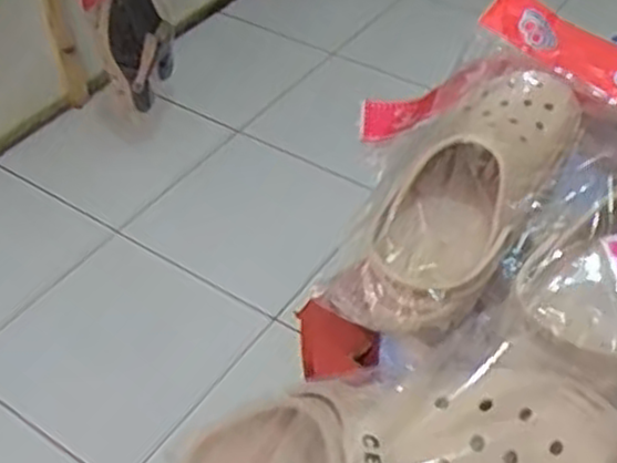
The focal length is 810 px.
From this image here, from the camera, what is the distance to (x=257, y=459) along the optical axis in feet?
1.334

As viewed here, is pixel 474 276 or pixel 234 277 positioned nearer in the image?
pixel 474 276

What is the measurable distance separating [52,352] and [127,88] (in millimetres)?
560

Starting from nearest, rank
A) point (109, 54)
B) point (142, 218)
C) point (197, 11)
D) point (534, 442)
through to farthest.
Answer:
point (534, 442)
point (109, 54)
point (142, 218)
point (197, 11)

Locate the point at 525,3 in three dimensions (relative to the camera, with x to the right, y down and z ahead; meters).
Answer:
(0.186, -0.195, 0.686)

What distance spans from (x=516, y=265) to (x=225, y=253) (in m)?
1.472

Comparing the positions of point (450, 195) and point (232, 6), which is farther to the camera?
point (232, 6)

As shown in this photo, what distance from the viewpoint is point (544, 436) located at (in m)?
0.342

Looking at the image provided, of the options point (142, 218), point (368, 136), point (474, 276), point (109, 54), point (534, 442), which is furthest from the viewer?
point (142, 218)

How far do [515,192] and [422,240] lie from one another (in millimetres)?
70

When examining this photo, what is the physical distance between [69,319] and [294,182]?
2.187ft

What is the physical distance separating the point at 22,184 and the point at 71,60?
0.354 m

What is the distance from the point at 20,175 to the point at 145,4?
50.2 centimetres

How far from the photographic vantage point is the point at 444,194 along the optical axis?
55.2 centimetres

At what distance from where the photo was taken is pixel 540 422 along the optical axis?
34.4 centimetres

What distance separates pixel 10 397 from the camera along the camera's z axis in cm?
150.4

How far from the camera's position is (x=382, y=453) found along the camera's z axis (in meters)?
0.347

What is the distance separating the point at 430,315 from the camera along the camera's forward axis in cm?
53.3

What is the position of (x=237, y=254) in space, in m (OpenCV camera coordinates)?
(-0.173, 0.054, 1.981)

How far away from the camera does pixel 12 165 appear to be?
186.5 centimetres

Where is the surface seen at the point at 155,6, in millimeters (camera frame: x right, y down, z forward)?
(-326, -480, 1700)

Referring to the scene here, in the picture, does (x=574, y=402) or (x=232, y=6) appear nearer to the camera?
(x=574, y=402)

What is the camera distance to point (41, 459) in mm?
1488
